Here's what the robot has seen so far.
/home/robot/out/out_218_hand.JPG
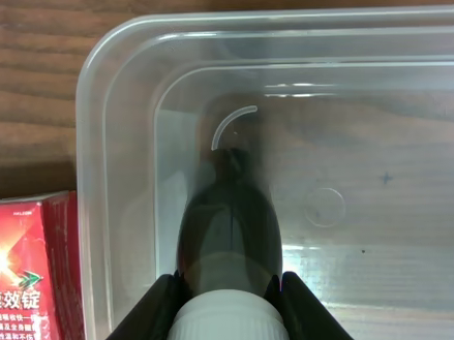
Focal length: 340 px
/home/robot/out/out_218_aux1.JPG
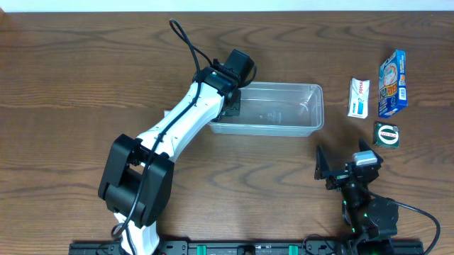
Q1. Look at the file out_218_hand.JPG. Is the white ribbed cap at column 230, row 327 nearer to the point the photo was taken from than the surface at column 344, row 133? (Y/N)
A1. Y

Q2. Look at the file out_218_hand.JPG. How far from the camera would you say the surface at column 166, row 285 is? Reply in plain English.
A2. The distance from the camera to the surface at column 166, row 285 is 8.4 cm.

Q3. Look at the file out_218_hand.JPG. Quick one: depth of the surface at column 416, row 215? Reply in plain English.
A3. The distance between the lens and the surface at column 416, row 215 is 17.0 cm.

